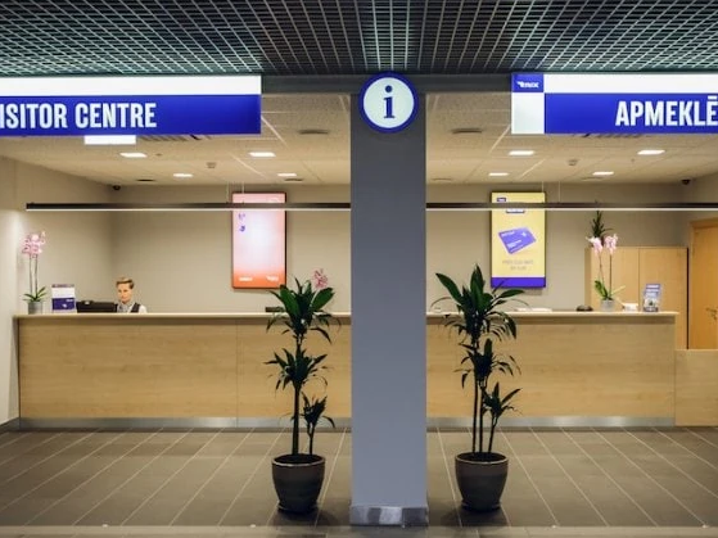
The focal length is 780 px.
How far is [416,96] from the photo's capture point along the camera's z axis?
4.72 meters

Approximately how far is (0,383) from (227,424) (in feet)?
7.19

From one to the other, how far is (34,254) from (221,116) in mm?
4600

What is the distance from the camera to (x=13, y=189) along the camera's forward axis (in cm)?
806

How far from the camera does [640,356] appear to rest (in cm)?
762

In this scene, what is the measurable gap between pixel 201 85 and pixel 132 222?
7198mm

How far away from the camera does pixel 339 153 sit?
7.80m

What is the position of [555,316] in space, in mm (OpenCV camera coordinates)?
(1940, 469, 7621)

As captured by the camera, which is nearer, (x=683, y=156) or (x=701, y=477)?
(x=701, y=477)

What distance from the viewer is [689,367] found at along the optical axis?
25.0ft

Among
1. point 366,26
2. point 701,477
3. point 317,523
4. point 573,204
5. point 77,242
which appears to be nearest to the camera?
point 366,26

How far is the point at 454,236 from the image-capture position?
36.4ft

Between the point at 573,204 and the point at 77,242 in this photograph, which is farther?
the point at 77,242

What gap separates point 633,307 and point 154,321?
5.01 meters

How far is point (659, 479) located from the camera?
18.8 feet

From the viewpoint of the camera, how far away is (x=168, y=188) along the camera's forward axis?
444 inches

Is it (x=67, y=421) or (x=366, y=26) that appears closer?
(x=366, y=26)

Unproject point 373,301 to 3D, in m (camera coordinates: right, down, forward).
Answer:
(0.09, 0.20, 4.82)

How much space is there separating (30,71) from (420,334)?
2736mm

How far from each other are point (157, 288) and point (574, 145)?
6595 millimetres

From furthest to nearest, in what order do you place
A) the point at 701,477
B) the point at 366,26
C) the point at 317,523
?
the point at 701,477 → the point at 317,523 → the point at 366,26

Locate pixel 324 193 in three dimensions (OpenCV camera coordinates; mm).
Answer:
(-489, -1075, 11142)

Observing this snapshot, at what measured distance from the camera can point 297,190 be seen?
11172 millimetres
